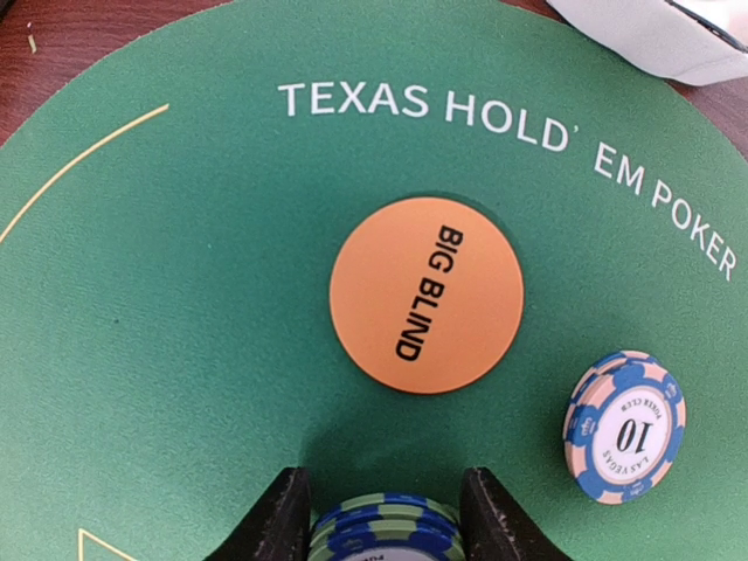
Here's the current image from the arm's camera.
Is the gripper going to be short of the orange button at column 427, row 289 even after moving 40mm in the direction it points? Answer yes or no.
no
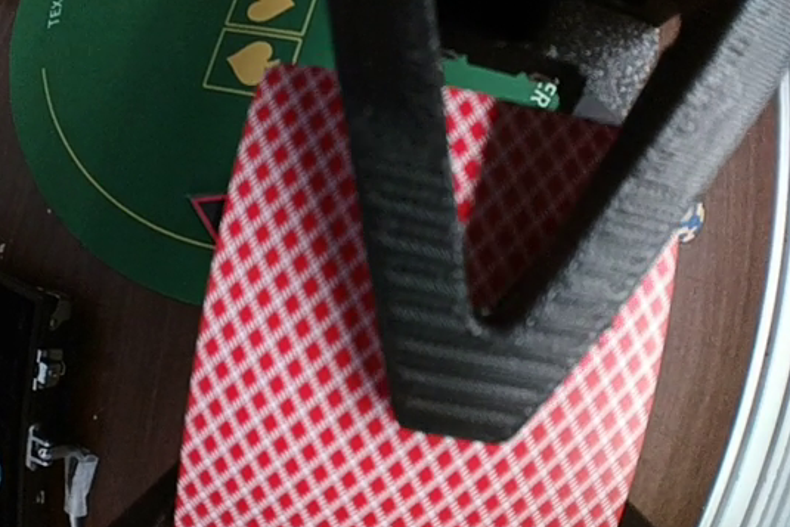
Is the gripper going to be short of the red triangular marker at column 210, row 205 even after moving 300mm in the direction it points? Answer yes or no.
no
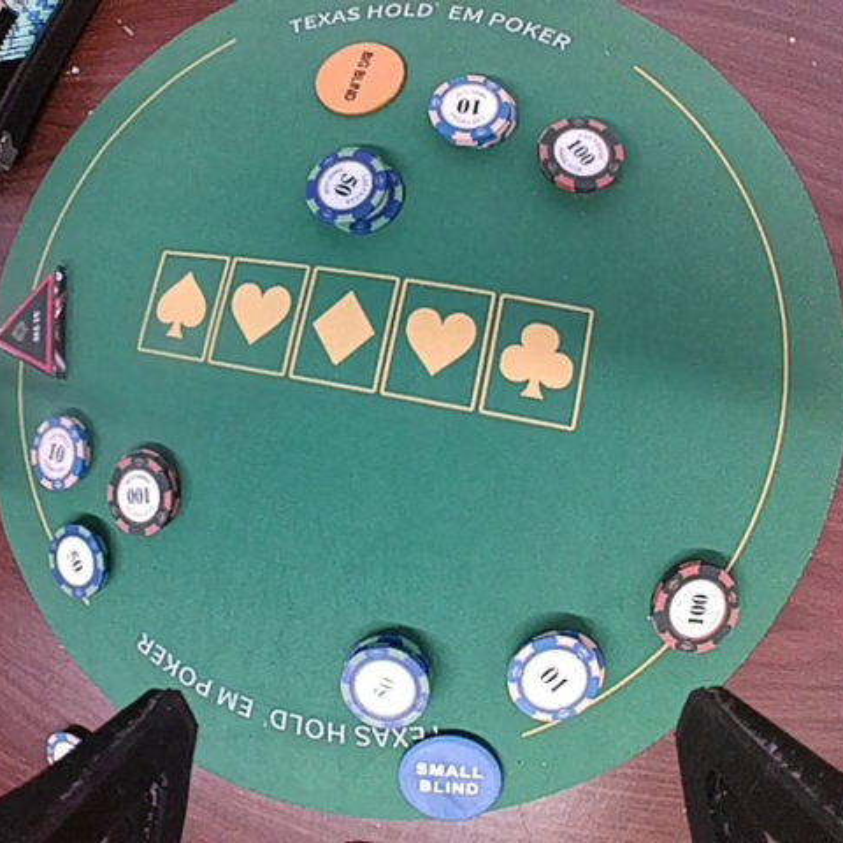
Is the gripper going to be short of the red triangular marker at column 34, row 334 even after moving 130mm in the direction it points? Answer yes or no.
yes
